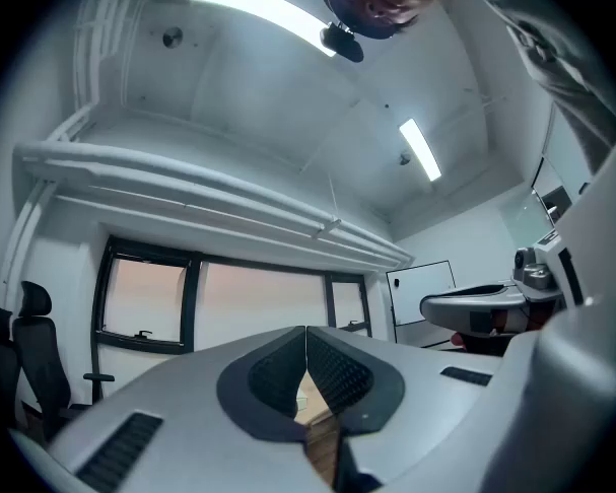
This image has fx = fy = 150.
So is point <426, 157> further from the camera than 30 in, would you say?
yes
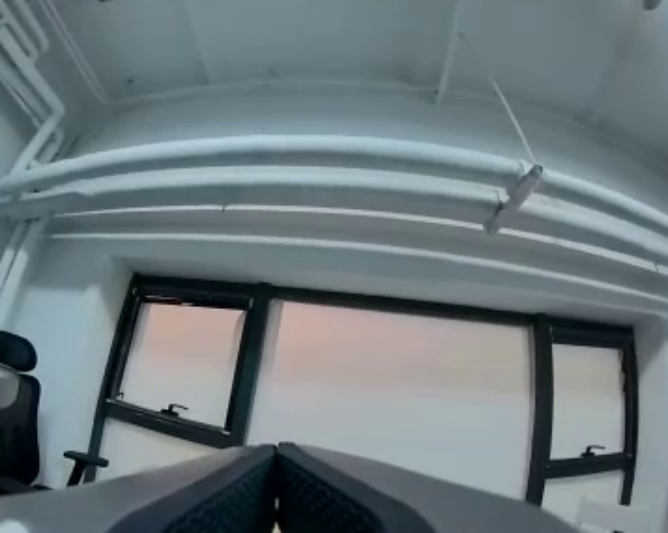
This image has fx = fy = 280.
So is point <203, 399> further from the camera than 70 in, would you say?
no
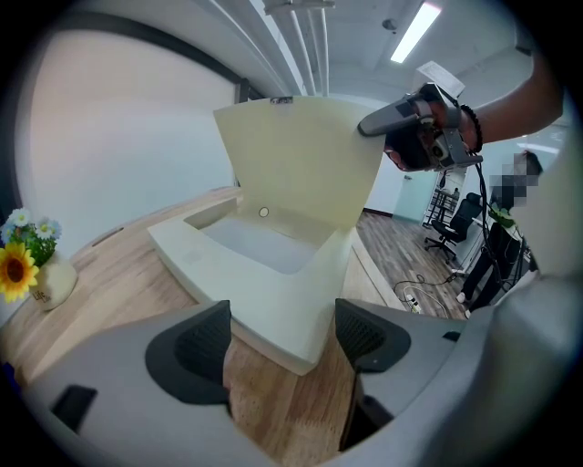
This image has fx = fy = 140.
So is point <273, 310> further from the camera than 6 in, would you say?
no
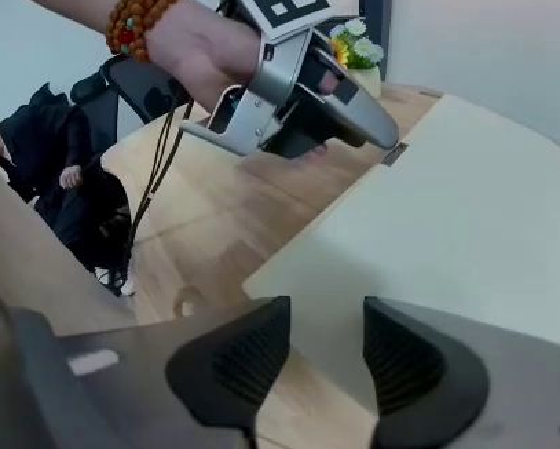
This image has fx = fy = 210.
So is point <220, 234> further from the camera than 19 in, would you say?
no
